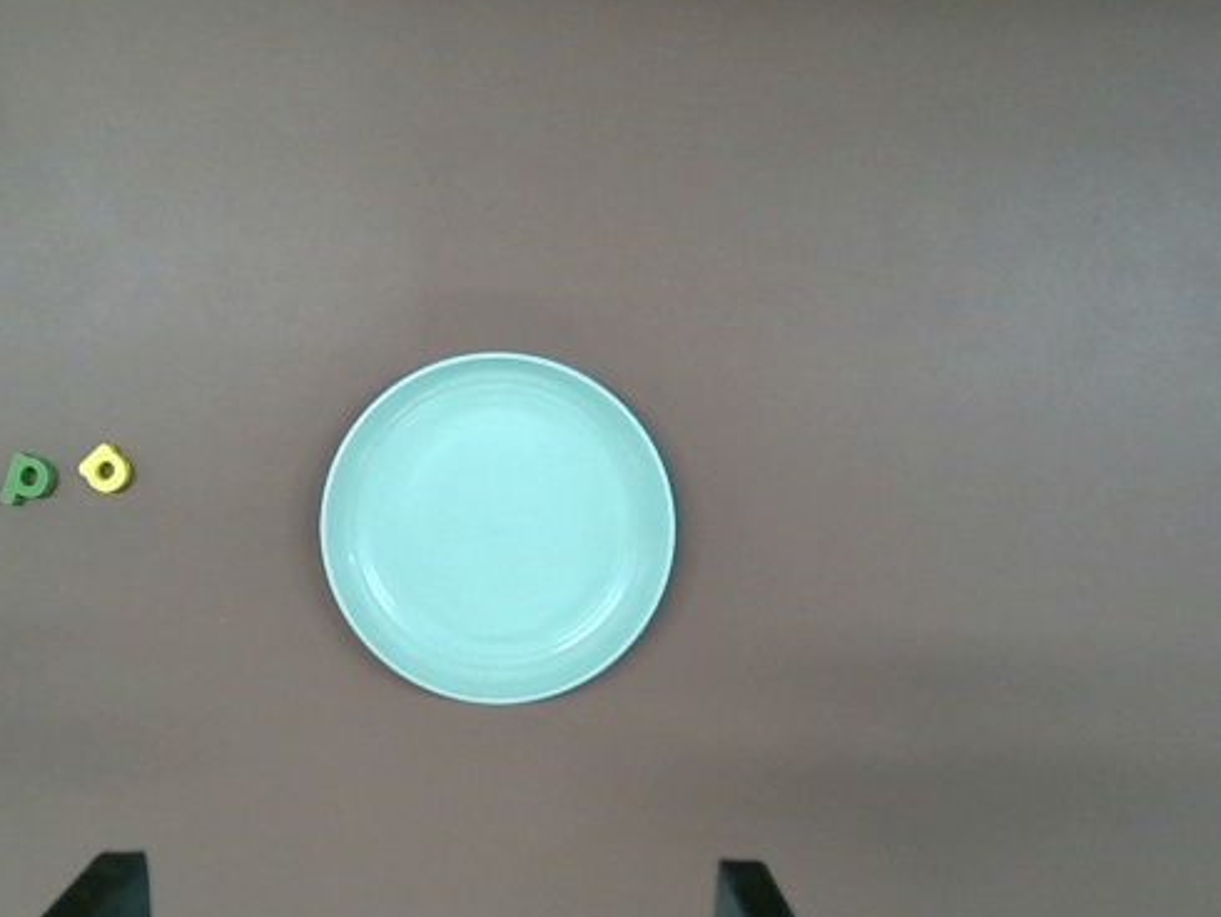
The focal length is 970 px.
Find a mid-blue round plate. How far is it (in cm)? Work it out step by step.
Position in the image: (494, 502)
Edge pixels: (322, 529), (674, 529)
Size in the image = 674 - 322 = 352 px
Actual size ≈ 19.7 cm
Depth = focal length × actual size / size in the image = 970 × 19.7 / 352 = 54.3 cm
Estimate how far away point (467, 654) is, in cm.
56.9
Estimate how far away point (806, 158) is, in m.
0.54
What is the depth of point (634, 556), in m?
0.55
